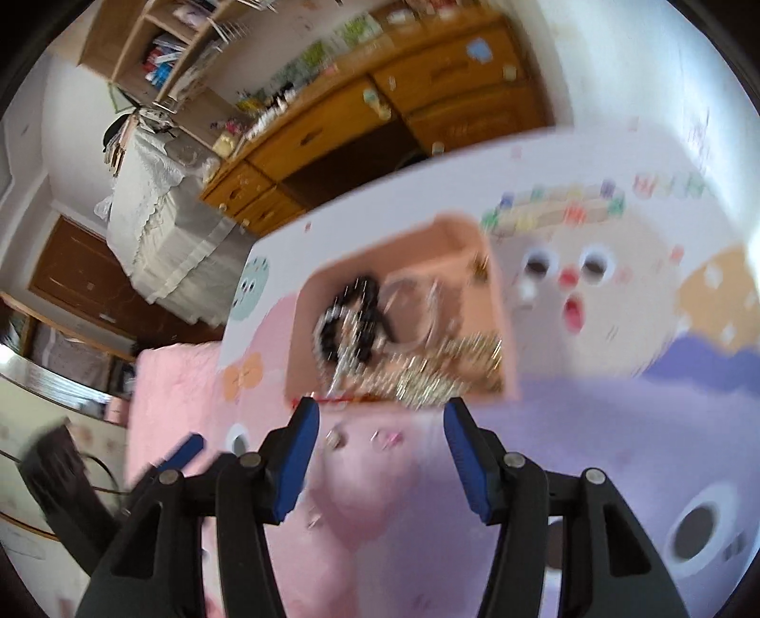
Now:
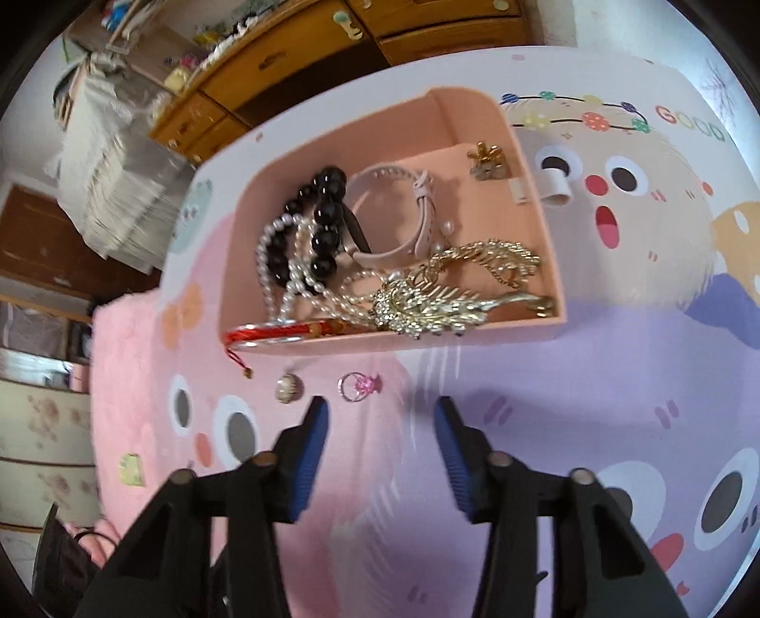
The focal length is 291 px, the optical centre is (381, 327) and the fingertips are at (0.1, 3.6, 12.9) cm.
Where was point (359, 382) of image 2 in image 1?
[386, 437]
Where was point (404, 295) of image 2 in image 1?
[416, 378]
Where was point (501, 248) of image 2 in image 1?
[481, 346]
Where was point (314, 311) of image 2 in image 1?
[356, 386]
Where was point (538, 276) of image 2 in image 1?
[503, 367]
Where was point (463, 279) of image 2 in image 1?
[459, 366]
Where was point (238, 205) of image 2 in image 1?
[299, 296]
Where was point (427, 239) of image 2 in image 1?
[436, 335]
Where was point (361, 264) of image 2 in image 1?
[389, 353]
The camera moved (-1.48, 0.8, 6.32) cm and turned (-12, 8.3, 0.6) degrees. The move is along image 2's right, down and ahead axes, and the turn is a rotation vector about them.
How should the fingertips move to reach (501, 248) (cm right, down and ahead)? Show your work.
Same point in image 1: (481, 346)
Lens distortion: small
Corrected for the turn = (481, 346) rotated by (12, -8.3, -0.6) degrees = (436, 284)
Parallax in x = 436 - 501 = -65 px
Pixels from centre = 436 - 381 = 55 px
Depth = (focal length · move right - pixels from centre · move ahead) / parallax = (291 · (-1.48) - 55 · 6.32) / (-65) = (-430.68 - 347.6) / (-65) = -778.28 / (-65) = 12.0 cm
Right of the camera ≈ 5.4 cm
Down from the camera ≈ -3.6 cm
Offset = (right, down, depth) - fingertips = (5.4, -3.6, 12.0) - (0.1, 3.6, 12.9) = (5.3, -7.2, -0.9) cm
Between the fingers? no
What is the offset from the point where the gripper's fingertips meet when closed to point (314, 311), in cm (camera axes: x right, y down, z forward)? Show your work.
Same point in image 1: (356, 386)
Lens distortion: too large to triangulate
Estimated depth ≈ 18.0 cm
Right of the camera = (x - centre x) · depth / focal length = (314 - 381) · 18.0 / 291 = -4.1 cm
Down from the camera = (y - centre y) · depth / focal length = (311 - 327) · 18.0 / 291 = -1.0 cm
Offset = (right, down, depth) - fingertips = (-4.1, -1.0, 18.0) - (0.1, 3.6, 12.9) = (-4.2, -4.6, 5.1) cm
Between the fingers? no
